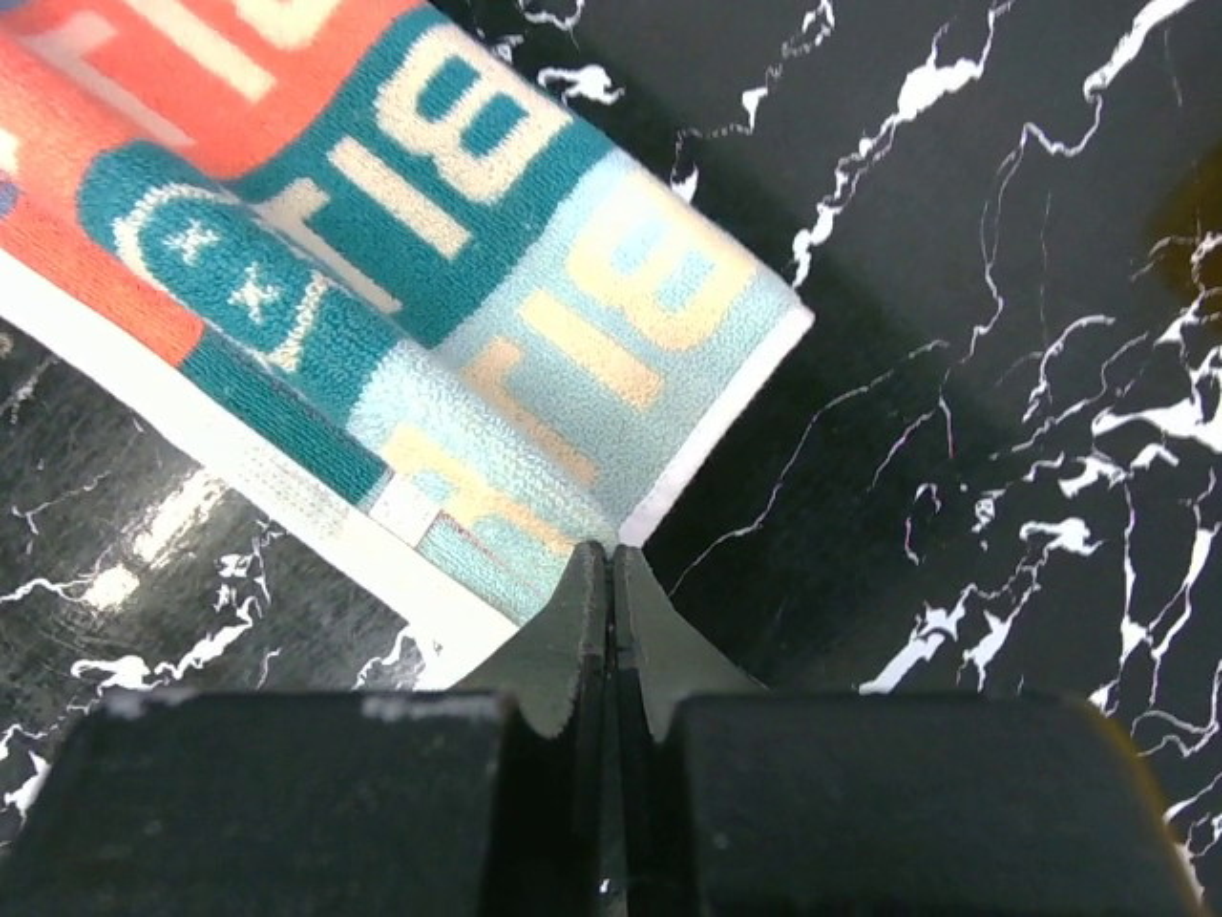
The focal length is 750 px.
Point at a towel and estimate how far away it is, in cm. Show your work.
Location: (371, 276)
Edge pixels: (188, 449), (488, 53)
Apparent span = sqrt((488 - 188)**2 + (449 - 53)**2) = 497 px
Physical span ~ 12.9 cm
Depth = focal length * physical span / apparent span = 750 * 12.9 / 497 = 19.5 cm
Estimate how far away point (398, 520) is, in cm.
19.1
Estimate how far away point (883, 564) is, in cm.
21.3
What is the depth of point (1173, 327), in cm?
21.8
